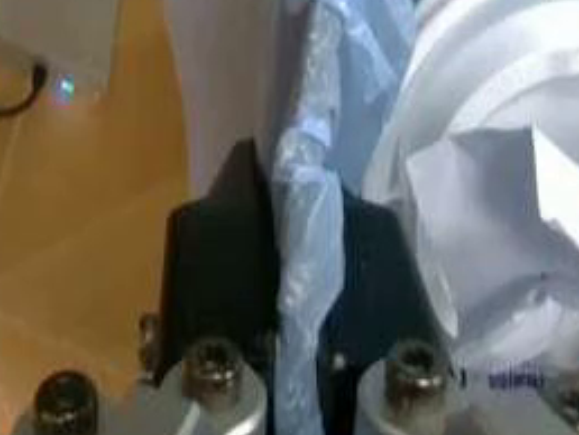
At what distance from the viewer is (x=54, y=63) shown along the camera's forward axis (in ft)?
2.488

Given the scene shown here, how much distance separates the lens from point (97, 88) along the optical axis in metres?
0.783

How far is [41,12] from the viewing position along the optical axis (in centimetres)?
76.2

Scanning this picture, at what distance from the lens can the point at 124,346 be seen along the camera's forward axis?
748mm

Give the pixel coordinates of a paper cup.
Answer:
(555, 68)

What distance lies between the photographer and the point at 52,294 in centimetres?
72.2
